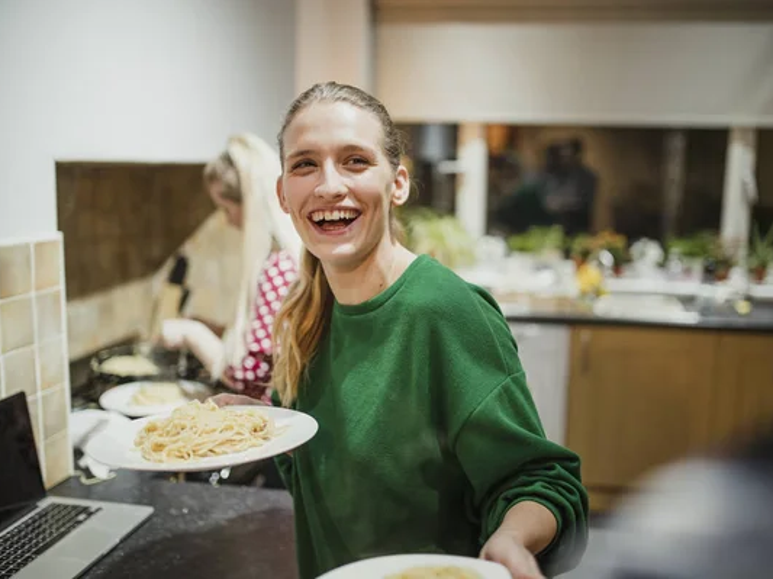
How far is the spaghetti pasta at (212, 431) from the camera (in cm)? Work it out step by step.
Edges: (134, 441), (269, 420)
True size: about 11.7 cm
Size in the image = sqrt((269 - 134)^2 + (441 - 420)^2) = 137 px
Focal length: about 760 px
Depth = focal length * true size / size in the image = 760 * 11.7 / 137 = 64.9 cm
